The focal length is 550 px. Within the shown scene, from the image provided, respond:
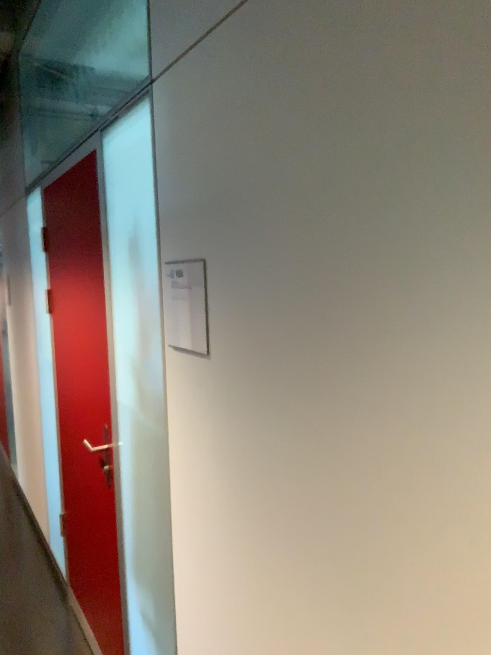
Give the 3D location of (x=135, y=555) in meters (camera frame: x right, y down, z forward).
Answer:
(-0.36, 0.78, 1.83)

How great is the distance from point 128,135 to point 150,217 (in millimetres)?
291

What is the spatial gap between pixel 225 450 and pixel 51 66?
120 inches

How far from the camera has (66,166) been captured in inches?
91.0

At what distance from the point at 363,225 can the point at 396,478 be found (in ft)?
1.13

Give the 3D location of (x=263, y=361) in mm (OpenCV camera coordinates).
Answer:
(35, 74, 1013)

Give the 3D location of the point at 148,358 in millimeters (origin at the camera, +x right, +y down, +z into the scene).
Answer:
(-273, 108, 1568)

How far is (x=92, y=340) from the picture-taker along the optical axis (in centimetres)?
212

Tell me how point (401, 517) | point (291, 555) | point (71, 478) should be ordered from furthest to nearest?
point (71, 478), point (291, 555), point (401, 517)

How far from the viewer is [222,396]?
1.17 m

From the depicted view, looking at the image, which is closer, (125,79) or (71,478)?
(71,478)

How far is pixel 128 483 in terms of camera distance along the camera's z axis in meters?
1.79

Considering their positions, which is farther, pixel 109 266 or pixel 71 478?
pixel 71 478

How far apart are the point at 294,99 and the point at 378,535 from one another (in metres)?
0.66

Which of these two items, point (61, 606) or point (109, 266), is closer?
point (109, 266)

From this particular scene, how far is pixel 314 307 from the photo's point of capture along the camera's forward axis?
34.1 inches

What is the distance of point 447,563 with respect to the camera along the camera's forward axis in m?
0.67

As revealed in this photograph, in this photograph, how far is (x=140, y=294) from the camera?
1563 millimetres

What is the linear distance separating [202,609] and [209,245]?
2.92 ft

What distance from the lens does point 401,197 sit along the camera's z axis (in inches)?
27.2

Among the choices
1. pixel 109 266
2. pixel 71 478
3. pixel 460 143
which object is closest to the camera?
pixel 460 143

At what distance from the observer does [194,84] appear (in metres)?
1.18

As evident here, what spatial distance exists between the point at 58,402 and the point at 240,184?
2.06 meters
